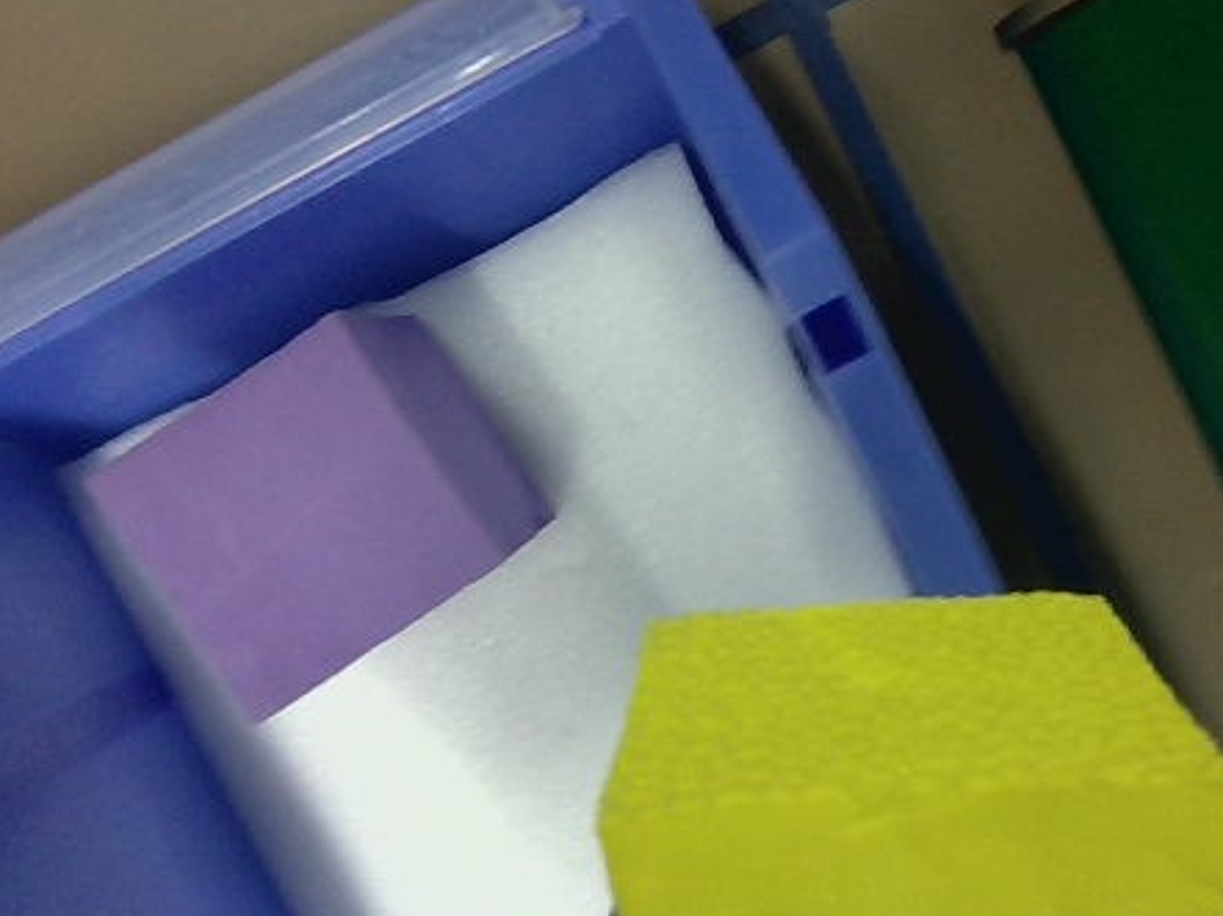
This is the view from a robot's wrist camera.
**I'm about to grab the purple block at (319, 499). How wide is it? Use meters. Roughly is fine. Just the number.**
0.08

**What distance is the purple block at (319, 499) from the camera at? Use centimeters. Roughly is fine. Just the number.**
25

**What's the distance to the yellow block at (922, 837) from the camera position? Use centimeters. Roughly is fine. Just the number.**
12

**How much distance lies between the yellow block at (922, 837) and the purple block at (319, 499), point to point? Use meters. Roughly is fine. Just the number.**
0.17

